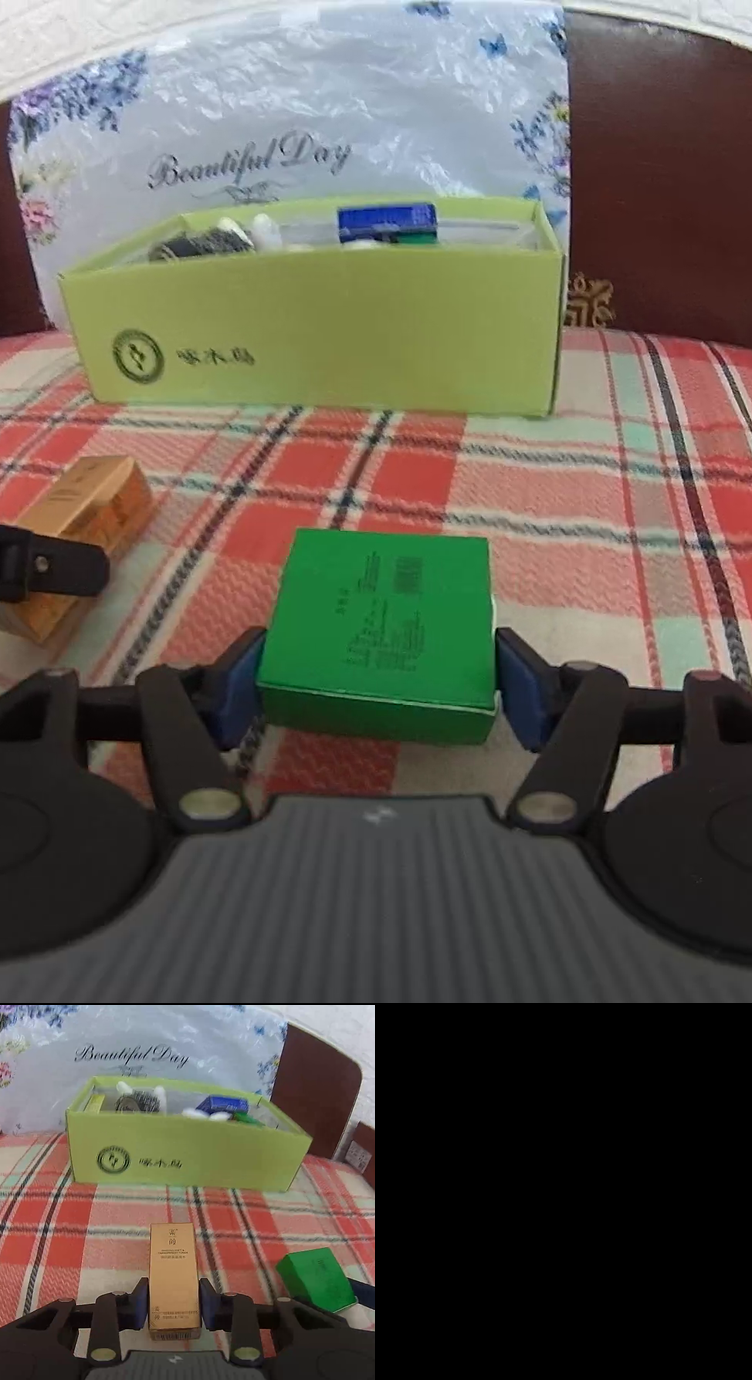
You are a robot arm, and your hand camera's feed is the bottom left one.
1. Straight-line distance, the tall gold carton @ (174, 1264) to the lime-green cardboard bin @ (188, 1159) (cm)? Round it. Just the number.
15
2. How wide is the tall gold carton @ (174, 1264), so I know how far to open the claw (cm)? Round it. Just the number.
3
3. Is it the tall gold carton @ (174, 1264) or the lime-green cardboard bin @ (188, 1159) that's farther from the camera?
lime-green cardboard bin
